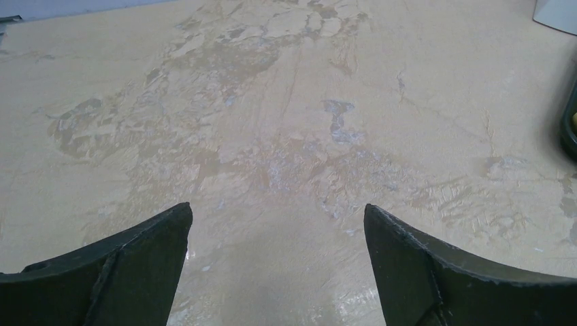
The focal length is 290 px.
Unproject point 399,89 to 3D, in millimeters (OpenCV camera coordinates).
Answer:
(116, -83, 318)

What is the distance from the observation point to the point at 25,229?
0.232 meters

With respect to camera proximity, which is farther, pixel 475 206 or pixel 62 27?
pixel 62 27

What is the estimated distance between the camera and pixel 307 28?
372 mm

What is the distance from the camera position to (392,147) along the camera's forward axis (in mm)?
279

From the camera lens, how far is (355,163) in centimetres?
26.9

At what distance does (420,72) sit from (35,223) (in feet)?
1.313

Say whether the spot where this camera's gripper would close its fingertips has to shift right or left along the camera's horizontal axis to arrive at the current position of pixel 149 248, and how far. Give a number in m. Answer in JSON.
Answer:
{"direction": "left", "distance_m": 0.044}

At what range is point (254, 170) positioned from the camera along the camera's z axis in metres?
0.263

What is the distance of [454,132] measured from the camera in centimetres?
28.9

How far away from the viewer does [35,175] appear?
10.14 inches

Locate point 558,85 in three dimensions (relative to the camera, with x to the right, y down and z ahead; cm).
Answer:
(29.9, -9.0, 32.5)

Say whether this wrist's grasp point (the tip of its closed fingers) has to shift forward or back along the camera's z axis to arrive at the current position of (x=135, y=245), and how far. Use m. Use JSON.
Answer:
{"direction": "back", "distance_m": 0.053}

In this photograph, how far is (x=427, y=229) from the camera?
237 millimetres

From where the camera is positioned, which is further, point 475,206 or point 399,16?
point 399,16

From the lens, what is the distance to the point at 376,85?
0.321 meters

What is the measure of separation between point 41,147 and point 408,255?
331mm

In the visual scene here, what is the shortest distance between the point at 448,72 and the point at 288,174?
229 mm

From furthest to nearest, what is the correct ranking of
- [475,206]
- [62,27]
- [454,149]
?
[62,27] > [454,149] > [475,206]

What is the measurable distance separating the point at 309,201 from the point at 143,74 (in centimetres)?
23.8

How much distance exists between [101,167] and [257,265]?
169 mm

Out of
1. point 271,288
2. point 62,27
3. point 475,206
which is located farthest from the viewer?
point 62,27

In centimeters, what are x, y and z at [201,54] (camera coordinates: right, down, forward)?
(-10.8, -13.1, 34.3)

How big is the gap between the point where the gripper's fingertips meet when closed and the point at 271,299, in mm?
94

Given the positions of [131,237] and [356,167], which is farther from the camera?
[356,167]

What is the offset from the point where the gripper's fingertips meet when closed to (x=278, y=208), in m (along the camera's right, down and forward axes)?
(-0.004, 0.012, 0.097)

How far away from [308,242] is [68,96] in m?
0.294
